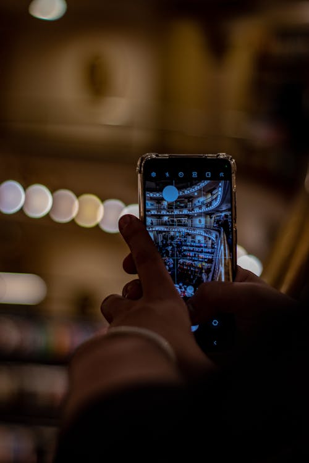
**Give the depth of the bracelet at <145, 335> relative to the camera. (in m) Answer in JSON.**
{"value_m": 0.543}

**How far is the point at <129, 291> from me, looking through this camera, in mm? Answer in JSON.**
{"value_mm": 740}

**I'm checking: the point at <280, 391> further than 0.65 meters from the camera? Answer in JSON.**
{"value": false}

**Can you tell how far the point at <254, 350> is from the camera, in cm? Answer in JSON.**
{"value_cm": 47.2}

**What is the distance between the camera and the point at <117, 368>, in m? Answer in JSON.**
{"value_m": 0.503}

